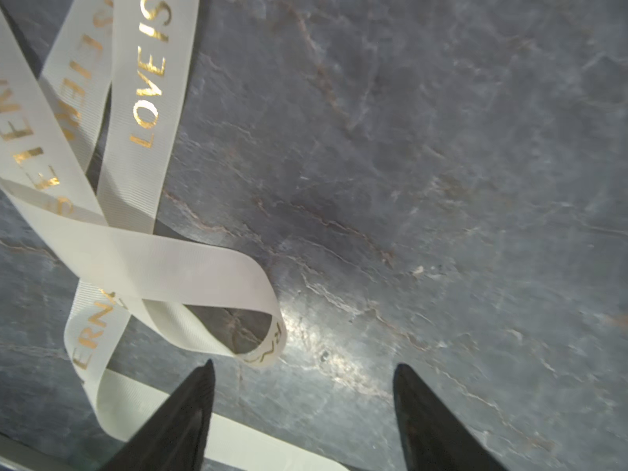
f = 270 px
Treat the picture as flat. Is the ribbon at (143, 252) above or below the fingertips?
above
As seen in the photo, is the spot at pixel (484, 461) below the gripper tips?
yes
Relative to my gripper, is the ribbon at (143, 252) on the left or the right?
left
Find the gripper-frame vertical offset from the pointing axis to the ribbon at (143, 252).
2.9cm up
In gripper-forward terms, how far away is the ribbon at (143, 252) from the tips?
3.8cm
